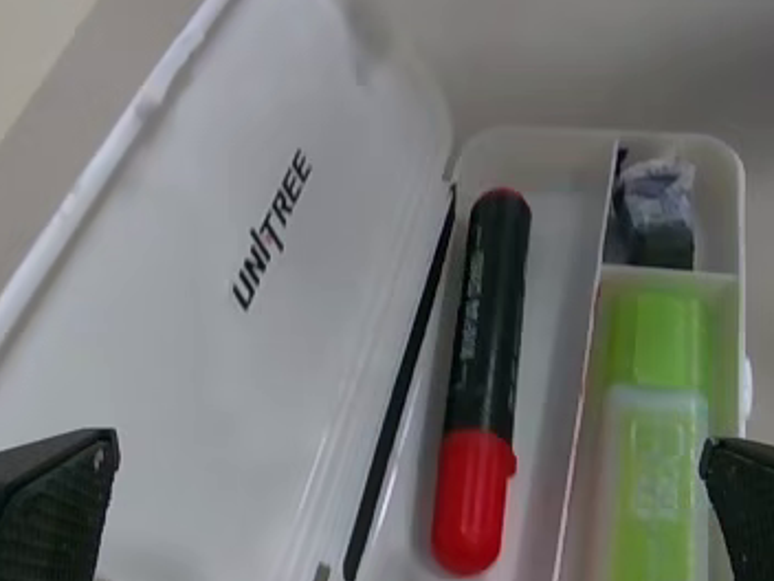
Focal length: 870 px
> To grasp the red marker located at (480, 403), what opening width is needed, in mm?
around 17 mm
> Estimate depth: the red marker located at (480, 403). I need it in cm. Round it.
around 21 cm
